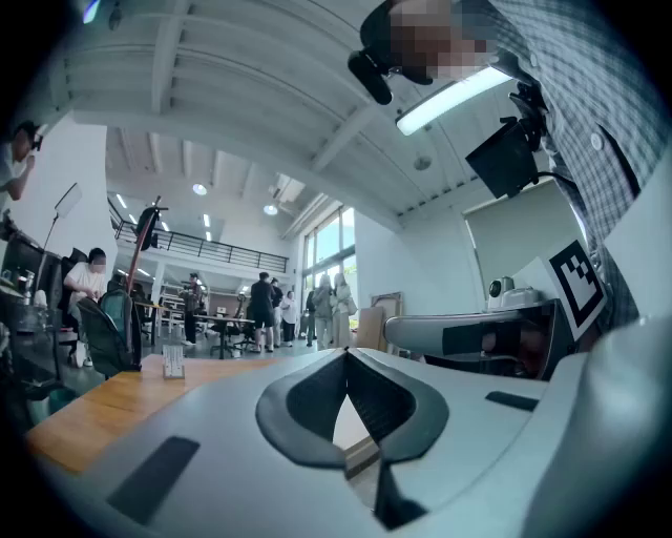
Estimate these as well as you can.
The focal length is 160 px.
| the surface at [378, 249] z-depth | 3.34 metres |
| the surface at [395, 224] to the surface at [444, 311] dist | 1.72 metres |
| measured depth of the surface at [467, 149] | 1.41 metres |
| proximity winner the surface at [395, 224] vs the surface at [444, 311] | the surface at [444, 311] |
| viewer distance to the surface at [322, 312] | 2.55 metres |
